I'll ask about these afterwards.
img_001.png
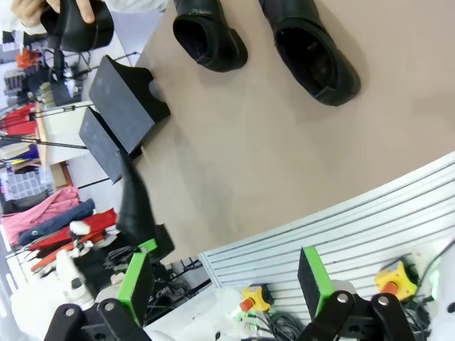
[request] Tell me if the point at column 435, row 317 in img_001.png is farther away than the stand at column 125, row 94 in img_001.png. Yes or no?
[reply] no
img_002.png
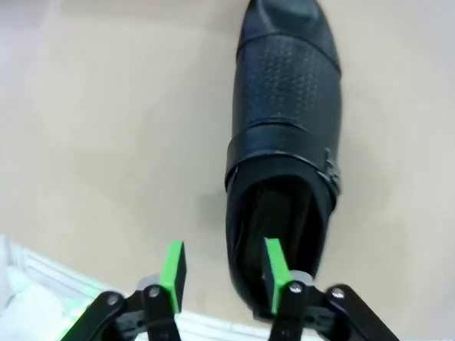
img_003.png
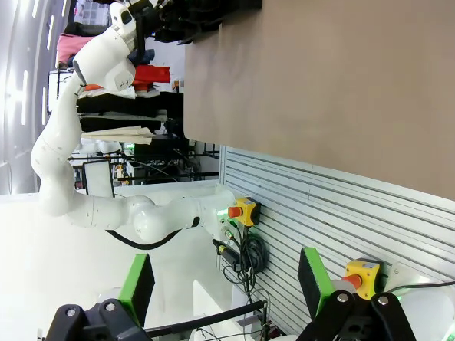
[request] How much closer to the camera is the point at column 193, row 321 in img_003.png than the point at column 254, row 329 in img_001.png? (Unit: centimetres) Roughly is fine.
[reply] 27
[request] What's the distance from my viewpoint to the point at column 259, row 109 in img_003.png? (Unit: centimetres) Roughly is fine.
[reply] 68
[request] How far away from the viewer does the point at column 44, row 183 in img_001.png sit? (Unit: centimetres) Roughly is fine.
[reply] 564
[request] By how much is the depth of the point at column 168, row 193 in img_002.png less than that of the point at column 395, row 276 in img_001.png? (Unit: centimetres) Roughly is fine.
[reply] 21
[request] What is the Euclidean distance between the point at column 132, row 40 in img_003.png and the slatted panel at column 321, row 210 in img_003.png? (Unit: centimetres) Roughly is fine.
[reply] 63
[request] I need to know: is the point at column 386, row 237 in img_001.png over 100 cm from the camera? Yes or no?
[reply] no
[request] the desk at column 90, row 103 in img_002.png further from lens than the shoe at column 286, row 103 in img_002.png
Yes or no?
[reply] yes
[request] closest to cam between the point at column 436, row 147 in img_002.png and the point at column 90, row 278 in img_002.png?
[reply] point at column 436, row 147 in img_002.png
